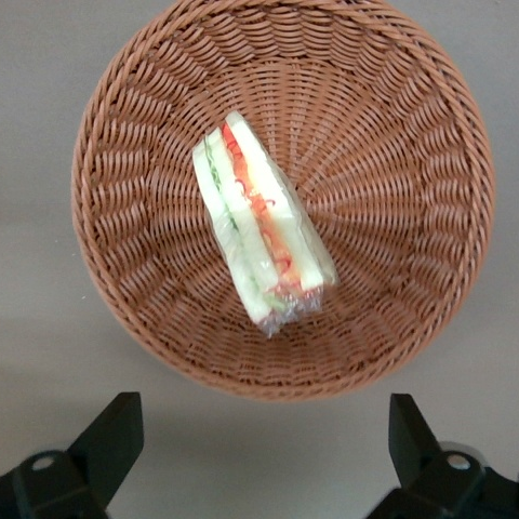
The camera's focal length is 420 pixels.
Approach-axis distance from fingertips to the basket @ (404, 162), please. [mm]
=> 176 millimetres
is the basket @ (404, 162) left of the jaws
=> Nope
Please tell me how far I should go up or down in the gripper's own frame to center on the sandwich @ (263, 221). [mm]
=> 63 millimetres up
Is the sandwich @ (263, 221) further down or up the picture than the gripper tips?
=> Up
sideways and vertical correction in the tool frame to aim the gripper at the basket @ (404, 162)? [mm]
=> 93 millimetres right, 103 millimetres up
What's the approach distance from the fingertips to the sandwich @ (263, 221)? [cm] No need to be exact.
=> 10 centimetres
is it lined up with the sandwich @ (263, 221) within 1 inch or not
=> Nope
